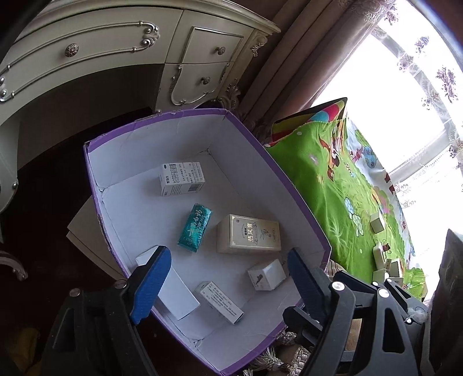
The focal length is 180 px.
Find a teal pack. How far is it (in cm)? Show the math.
Position in the image: (194, 228)
Opposite edges: (186, 249), (203, 205)
Apparent size = √((203 − 186)² + (249 − 205)²) = 47 px
Actual size ≈ 7.3 cm
Depth = focal length × actual size ÷ apparent size = 180 × 7.3 ÷ 47 = 28.0 cm
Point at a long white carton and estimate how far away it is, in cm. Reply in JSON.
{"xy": [219, 302], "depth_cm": 22.0}
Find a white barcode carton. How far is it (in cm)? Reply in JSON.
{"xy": [181, 178], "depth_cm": 27.3}
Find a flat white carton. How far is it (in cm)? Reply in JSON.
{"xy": [176, 292], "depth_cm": 17.7}
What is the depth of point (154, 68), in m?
0.33
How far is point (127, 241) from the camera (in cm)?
23.2
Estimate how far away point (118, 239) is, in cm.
22.6
